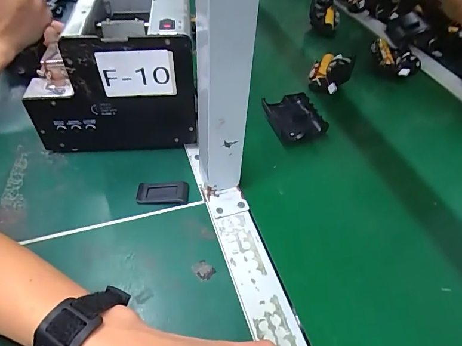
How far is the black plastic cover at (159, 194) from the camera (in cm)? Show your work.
Edges: (137, 192), (188, 193)
True size ≈ 5.7 cm
Size in the image = √((188 − 137)² + (193 − 192)²) = 51 px
Focal length ≈ 350 px
Depth = focal length × true size ÷ size in the image = 350 × 5.7 ÷ 51 = 39.1 cm
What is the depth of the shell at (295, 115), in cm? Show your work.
Edges: (262, 99), (328, 128)
True size ≈ 10.1 cm
Size in the image = √((328 − 262)² + (128 − 99)²) = 72 px
Depth = focal length × true size ÷ size in the image = 350 × 10.1 ÷ 72 = 49.1 cm
